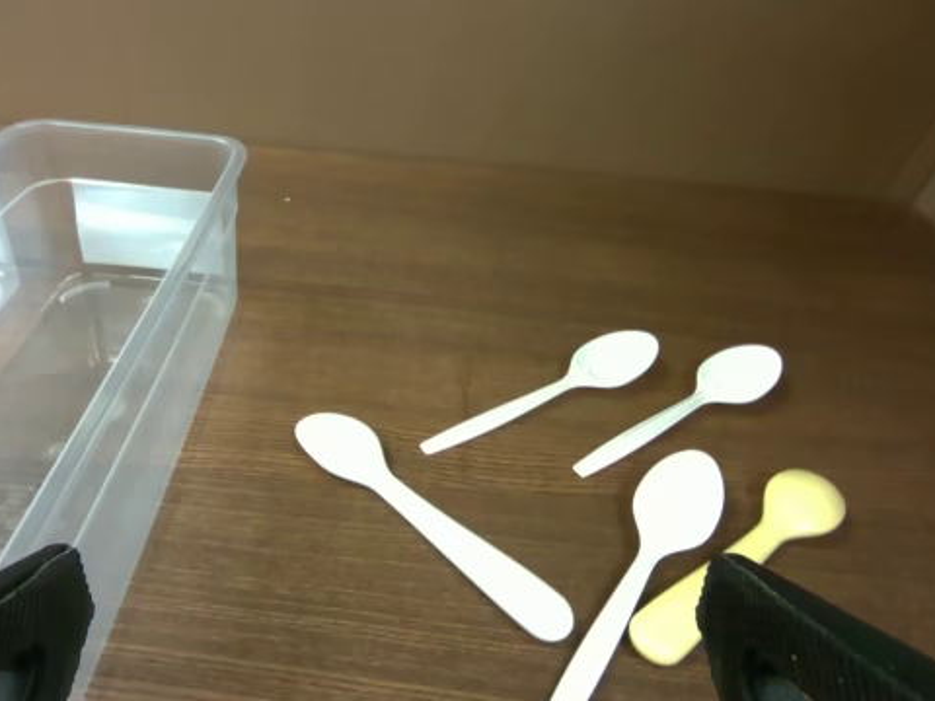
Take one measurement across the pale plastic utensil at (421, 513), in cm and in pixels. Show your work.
True size ≈ 15.5 cm
Opposite edges: (310, 416), (563, 638)
Apparent size = √((563 - 310)² + (638 - 416)²) = 337 px
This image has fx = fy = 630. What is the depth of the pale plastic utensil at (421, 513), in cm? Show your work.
Distance = focal length · true size / apparent size = 630 · 15.5 / 337 = 29.0 cm
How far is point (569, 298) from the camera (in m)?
0.439
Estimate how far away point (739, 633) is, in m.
0.085
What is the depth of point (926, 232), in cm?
58.2
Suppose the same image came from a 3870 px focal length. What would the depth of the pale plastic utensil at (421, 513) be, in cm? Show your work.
Distance = focal length · true size / apparent size = 3870 · 15.5 / 337 = 178.0 cm
